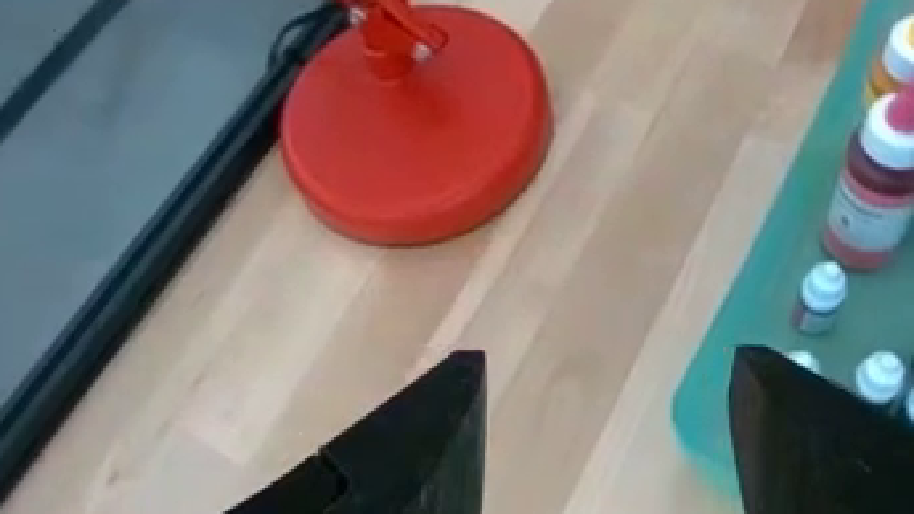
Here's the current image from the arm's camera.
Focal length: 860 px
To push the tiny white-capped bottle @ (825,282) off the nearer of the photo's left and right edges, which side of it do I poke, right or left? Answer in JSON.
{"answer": "left"}
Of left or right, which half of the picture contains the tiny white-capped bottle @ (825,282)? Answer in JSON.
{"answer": "right"}
